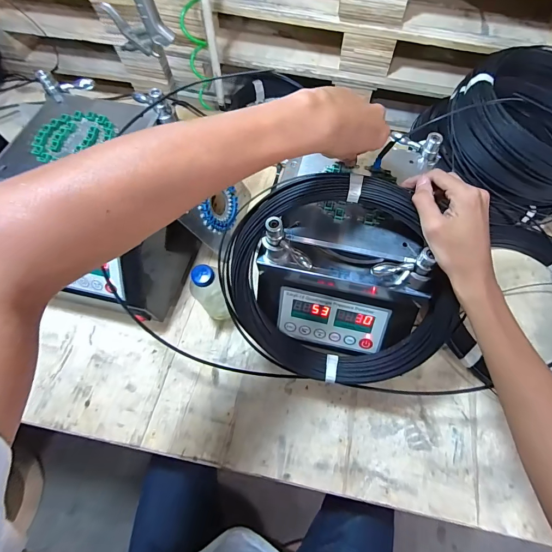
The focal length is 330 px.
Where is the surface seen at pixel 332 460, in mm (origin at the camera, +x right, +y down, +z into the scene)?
(93, 283, 557)

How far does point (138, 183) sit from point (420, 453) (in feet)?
1.876

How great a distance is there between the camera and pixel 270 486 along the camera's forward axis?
125.9 centimetres

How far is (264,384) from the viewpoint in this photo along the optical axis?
0.601 meters

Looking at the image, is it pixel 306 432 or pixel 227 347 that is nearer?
pixel 306 432

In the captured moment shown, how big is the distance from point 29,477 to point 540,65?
6.331ft

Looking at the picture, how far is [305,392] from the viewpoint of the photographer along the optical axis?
0.594 m

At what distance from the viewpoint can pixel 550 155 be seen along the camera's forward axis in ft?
1.555

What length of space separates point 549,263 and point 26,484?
173.1cm

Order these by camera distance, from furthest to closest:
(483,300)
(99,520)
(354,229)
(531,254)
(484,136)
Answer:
(99,520)
(531,254)
(484,136)
(354,229)
(483,300)

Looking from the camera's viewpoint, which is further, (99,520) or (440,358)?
(99,520)

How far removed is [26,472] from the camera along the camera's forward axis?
135.0 cm

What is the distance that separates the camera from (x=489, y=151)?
1.776 ft

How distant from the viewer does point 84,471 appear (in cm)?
135.5

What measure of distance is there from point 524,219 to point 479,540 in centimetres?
112.4

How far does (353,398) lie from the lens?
1.911ft

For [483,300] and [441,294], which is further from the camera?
[441,294]

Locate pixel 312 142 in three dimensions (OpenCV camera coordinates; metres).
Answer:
(0.033, -0.116, 0.273)

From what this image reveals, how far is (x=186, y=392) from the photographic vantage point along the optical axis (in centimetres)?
61.0

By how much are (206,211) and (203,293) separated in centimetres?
14.8

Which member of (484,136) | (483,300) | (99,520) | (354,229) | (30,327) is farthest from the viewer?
(99,520)

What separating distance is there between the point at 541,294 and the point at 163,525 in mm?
781

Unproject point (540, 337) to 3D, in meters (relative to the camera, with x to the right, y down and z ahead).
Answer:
(0.491, 0.110, 0.592)
